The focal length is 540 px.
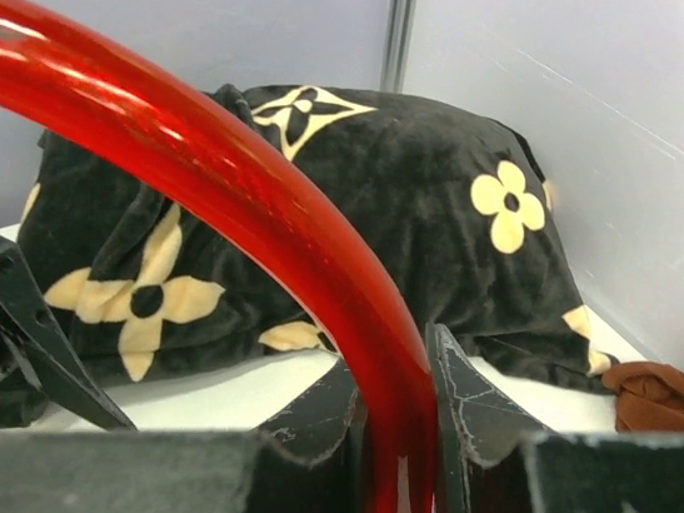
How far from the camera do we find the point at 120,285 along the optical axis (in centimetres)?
52.0

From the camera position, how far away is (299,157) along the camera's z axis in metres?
0.561

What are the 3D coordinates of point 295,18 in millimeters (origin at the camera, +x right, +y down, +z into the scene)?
(-64, -344, 804)

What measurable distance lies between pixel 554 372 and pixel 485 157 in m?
0.263

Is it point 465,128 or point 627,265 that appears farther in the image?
point 627,265

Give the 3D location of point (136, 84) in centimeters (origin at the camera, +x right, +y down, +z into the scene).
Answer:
(-2.6, -2.2, 7.3)

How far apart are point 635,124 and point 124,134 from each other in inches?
26.16

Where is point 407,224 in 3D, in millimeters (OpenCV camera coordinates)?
(68, -32, 549)

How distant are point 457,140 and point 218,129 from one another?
54.8 cm

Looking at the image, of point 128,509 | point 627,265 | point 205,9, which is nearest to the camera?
point 128,509

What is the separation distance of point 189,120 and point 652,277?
2.315ft

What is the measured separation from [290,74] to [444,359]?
0.812 metres

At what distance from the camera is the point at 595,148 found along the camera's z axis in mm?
661

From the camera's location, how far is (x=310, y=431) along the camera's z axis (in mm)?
77

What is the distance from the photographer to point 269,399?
58.5 centimetres

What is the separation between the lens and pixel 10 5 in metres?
0.072

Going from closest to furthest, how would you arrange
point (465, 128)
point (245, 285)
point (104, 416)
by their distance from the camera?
1. point (104, 416)
2. point (245, 285)
3. point (465, 128)

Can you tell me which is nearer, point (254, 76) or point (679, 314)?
point (679, 314)

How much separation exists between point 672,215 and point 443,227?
0.290 meters

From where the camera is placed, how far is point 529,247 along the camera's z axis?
0.572m

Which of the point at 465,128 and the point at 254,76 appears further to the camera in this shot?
the point at 254,76

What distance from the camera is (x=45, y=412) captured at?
564 millimetres

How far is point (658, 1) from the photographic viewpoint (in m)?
0.539
